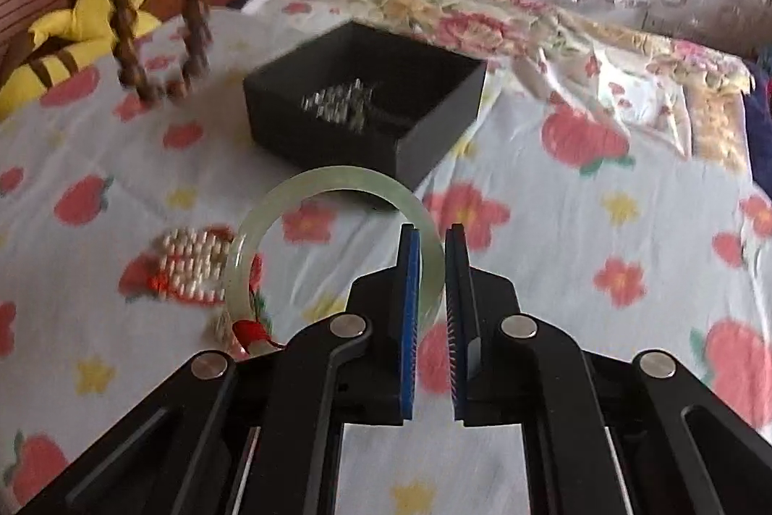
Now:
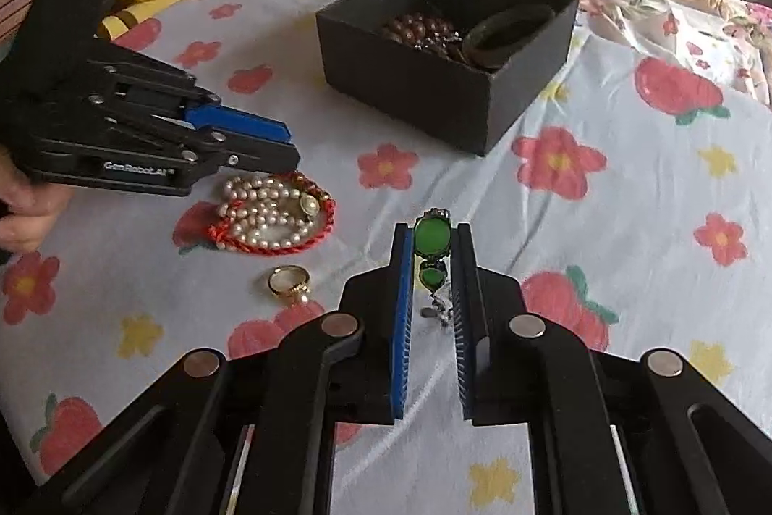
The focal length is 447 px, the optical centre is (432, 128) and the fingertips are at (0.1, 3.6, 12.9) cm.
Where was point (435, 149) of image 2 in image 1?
[352, 206]
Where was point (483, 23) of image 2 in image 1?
[398, 83]
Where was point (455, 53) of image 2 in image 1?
[369, 118]
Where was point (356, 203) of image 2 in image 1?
[281, 257]
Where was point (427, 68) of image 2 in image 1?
[341, 133]
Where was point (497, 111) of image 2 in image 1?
[406, 172]
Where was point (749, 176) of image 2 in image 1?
[651, 220]
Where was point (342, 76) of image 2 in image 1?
[267, 135]
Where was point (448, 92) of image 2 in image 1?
[362, 154]
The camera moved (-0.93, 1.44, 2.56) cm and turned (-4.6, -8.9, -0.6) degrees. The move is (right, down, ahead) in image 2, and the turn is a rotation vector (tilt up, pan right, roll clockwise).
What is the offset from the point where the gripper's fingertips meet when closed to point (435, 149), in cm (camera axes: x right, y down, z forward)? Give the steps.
In image 1: (352, 206)
Lens distortion: too large to triangulate
Depth by eye: about 26.0 cm
Right of the camera = (x - centre x) * depth / focal length = (435 - 432) * 26.0 / 447 = 0.2 cm
Down from the camera = (y - centre y) * depth / focal length = (149 - 128) * 26.0 / 447 = 1.2 cm
From the fingertips = (right, down, depth) - fingertips = (0.2, 1.2, 26.0) - (0.1, 3.6, 12.9) = (0.1, -2.4, 13.1) cm
Would the fingertips close on that exact spot? no
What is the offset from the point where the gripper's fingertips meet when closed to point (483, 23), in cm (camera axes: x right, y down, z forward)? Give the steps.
In image 1: (398, 83)
Lens distortion: too large to triangulate
Depth by eye: about 32.5 cm
Right of the camera: about 3.8 cm
Down from the camera: about -7.8 cm
From the fingertips = (right, down, depth) - fingertips = (3.8, -7.8, 32.5) - (0.1, 3.6, 12.9) = (3.7, -11.4, 19.6) cm
Would the fingertips close on that exact spot? no
